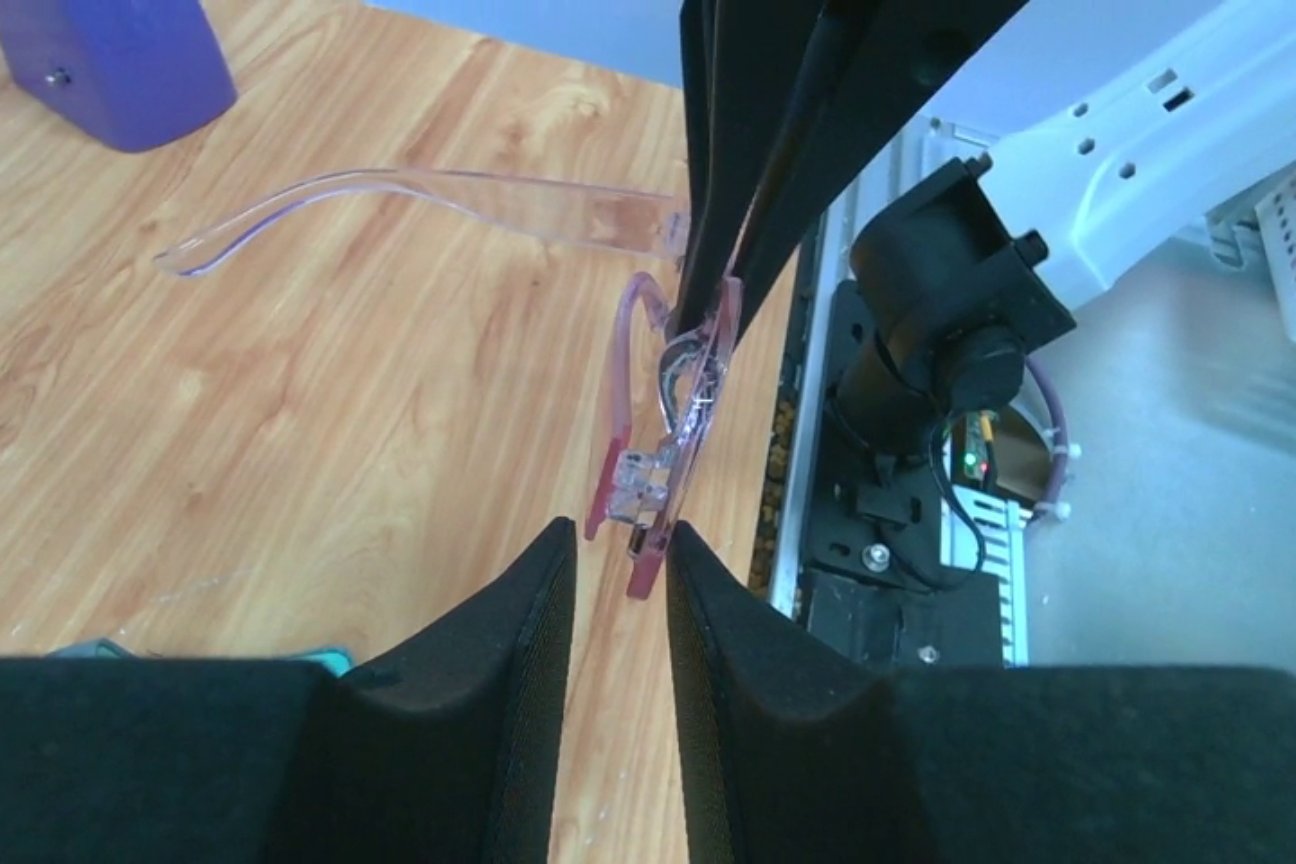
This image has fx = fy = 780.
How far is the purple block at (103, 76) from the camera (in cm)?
45.0
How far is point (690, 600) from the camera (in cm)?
10.4
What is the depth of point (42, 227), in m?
0.426
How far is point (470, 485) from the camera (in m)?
0.382
